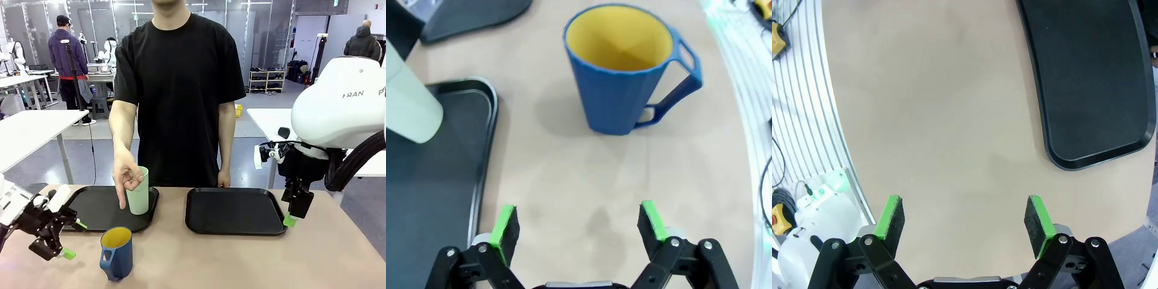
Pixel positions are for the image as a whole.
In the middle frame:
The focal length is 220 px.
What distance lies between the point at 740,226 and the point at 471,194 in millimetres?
306

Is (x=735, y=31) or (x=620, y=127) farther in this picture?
(x=735, y=31)

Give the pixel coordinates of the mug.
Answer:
(624, 72)

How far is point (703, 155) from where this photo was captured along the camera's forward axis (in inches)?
8.57

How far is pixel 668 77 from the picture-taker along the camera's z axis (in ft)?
0.842

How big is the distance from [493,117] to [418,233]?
0.591 feet

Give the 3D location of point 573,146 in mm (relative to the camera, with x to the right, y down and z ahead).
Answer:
(-5, -2, 235)

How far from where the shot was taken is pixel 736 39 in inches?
17.59

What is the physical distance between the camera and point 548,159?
0.232 m

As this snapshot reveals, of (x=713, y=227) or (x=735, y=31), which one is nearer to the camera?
(x=713, y=227)

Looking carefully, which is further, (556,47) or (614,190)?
(556,47)

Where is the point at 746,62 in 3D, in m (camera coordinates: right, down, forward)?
(0.446, -0.229, 0.421)

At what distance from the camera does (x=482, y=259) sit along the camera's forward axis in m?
0.083

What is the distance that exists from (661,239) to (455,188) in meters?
0.226

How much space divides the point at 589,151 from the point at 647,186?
0.072 meters

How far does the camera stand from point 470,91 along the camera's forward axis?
0.888ft

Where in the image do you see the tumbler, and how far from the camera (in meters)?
[407,90], 0.185 meters

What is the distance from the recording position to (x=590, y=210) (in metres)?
0.211

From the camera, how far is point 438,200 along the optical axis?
0.730 ft
